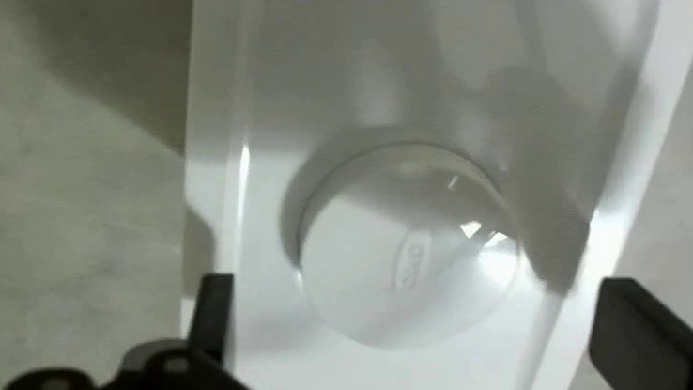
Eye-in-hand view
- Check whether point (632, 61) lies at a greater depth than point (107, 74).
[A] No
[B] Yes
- A
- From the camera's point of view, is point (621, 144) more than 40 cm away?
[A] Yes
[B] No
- B
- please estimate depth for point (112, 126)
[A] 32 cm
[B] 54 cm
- A
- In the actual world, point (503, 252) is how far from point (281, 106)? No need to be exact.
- 6 cm.
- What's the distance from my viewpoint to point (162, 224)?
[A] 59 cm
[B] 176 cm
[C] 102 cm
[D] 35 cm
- D
